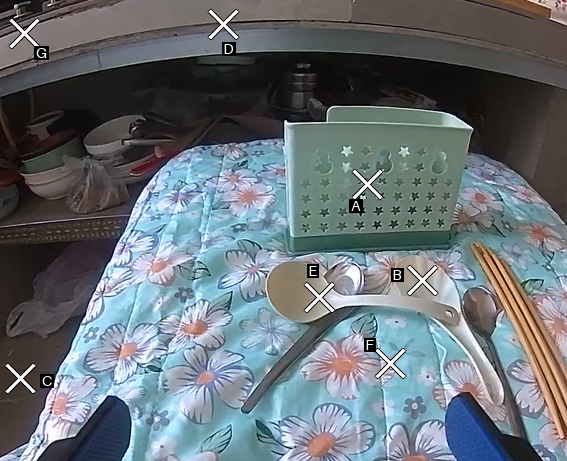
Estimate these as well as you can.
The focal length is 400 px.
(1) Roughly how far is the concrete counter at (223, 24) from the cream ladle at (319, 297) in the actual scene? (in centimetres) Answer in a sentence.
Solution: The concrete counter at (223, 24) and the cream ladle at (319, 297) are 37.9 cm apart.
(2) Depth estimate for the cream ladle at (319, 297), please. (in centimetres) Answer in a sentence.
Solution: In this image, the depth of the cream ladle at (319, 297) is roughly 35.5 cm.
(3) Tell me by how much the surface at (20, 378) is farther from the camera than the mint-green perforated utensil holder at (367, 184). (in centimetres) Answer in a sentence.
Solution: The surface at (20, 378) sits deeper in the scene than the mint-green perforated utensil holder at (367, 184), by 43.9 cm.
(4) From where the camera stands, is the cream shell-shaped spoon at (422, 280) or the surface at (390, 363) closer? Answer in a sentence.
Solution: For the cream shell-shaped spoon at (422, 280) versus the surface at (390, 363), closer to the camera is the surface at (390, 363).
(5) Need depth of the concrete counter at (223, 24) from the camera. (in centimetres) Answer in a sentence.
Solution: The distance between the camera and the concrete counter at (223, 24) comes out to 47.6 cm.
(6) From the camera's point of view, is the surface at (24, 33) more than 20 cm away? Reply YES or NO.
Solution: YES
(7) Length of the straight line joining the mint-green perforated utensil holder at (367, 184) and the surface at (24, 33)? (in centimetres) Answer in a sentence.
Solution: The 3D distance between the mint-green perforated utensil holder at (367, 184) and the surface at (24, 33) comes to 55.1 cm.
